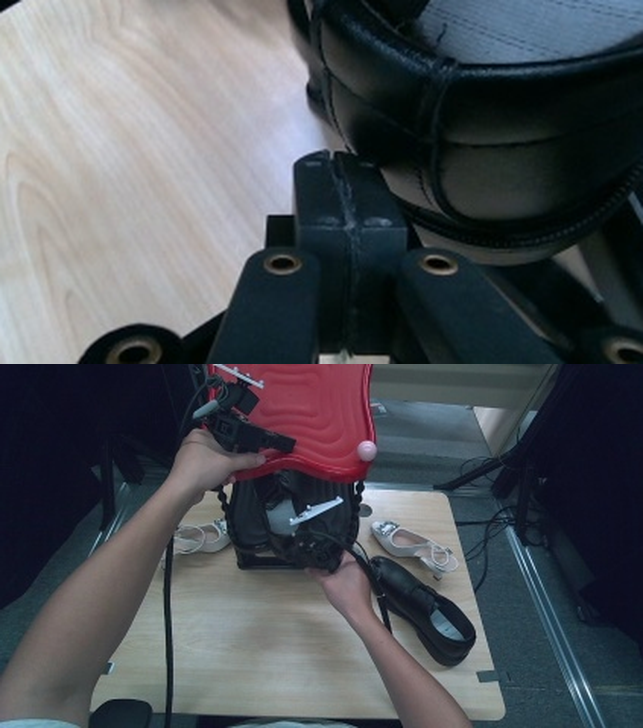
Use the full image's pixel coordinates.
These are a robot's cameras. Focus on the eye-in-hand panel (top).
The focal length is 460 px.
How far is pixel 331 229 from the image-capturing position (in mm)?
81

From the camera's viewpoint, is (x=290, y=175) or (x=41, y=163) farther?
(x=41, y=163)

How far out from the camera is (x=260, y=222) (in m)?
0.267

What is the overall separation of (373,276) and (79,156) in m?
0.278

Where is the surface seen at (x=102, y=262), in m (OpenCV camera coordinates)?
(-0.129, 0.048, 0.267)

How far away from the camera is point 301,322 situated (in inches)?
2.42

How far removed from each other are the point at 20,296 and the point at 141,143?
116 millimetres

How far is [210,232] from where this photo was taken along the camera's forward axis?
0.269 meters

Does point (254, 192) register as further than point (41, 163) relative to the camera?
No

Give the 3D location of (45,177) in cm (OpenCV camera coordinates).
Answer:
(-18.3, -0.3, 29.6)

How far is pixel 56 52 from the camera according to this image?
34.1 cm

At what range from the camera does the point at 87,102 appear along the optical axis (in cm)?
31.8

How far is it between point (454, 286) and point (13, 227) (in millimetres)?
303

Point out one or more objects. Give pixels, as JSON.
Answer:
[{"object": "black shoe", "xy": [508, 124]}]

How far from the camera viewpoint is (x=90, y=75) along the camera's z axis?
0.328 m

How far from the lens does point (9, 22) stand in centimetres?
36.1

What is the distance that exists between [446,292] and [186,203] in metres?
0.232

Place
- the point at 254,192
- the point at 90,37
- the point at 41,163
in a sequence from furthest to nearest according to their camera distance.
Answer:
the point at 90,37 > the point at 41,163 > the point at 254,192
